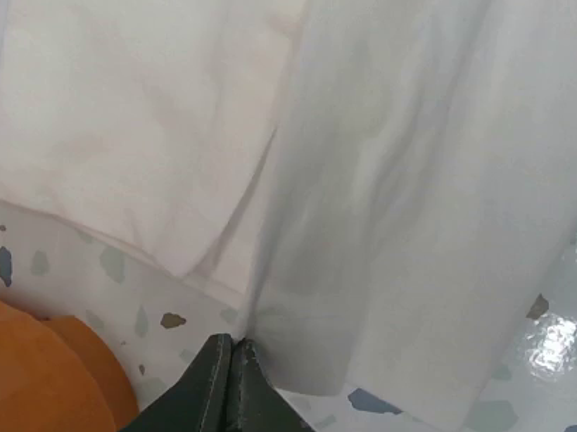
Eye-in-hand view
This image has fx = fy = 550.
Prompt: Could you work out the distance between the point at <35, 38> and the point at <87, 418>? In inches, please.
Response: 6.2

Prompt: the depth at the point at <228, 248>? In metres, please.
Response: 0.220

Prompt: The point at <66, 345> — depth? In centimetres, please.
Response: 22.2

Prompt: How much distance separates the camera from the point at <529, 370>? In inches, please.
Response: 7.7

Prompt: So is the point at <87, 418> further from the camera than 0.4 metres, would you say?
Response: Nope

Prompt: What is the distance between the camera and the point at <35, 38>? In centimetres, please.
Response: 22.9

